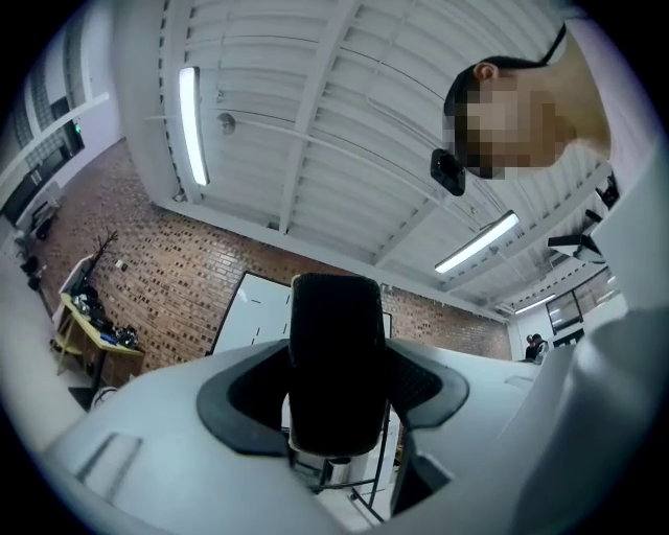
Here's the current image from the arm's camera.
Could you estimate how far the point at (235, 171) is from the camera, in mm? ~1614 mm
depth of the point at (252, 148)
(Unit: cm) ~136.9 cm
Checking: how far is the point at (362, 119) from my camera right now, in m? ~1.064 m
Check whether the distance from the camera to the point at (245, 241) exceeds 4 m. Nope
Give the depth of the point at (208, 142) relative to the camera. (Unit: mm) ~1269 mm
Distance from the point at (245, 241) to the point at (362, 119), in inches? ~74.6 in
